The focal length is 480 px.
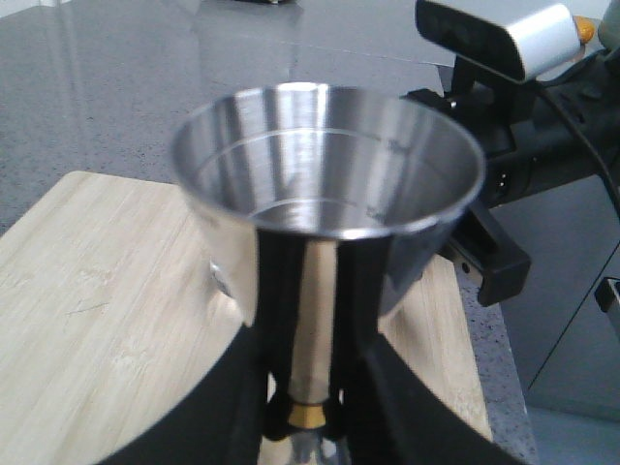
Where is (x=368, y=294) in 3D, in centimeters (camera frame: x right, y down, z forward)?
(0.8, 1.2, 6.7)

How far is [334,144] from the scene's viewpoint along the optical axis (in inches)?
3.80

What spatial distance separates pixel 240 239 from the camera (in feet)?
0.197

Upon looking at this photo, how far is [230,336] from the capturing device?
246mm

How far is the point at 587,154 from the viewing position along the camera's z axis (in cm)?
24.6

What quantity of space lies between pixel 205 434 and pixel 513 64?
0.181 meters

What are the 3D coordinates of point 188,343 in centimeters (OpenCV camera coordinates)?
(-6.1, 6.5, 24.0)

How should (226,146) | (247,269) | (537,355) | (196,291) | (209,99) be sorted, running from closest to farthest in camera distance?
(247,269)
(226,146)
(196,291)
(209,99)
(537,355)

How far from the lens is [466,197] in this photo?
0.071m

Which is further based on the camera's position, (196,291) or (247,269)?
(196,291)

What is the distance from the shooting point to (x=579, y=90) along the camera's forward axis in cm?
26.7

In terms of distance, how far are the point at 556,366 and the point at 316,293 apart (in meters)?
1.196

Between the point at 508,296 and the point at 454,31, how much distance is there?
0.375ft

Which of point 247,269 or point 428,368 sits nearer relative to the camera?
point 247,269

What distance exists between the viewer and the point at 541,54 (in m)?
0.190

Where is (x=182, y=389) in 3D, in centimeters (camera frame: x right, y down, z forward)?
(-5.8, 8.1, 21.9)

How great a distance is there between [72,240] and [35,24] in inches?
20.63

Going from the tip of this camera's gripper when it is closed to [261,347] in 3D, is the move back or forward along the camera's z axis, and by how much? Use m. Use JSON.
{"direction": "back", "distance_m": 0.031}

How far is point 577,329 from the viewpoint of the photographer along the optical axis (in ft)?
3.283

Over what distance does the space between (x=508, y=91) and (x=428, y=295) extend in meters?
0.124

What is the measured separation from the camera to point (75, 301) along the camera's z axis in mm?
254

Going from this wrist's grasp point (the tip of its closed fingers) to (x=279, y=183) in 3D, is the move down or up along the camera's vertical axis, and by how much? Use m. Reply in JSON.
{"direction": "up", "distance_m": 0.039}

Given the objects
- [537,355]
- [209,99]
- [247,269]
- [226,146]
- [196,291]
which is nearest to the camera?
[247,269]

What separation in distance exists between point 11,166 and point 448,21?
346 millimetres

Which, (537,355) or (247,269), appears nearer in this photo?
(247,269)

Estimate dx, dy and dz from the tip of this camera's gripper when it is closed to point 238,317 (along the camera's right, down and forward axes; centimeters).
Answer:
(-3.8, 2.3, 14.0)

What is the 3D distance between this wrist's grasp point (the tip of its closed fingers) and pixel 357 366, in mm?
27
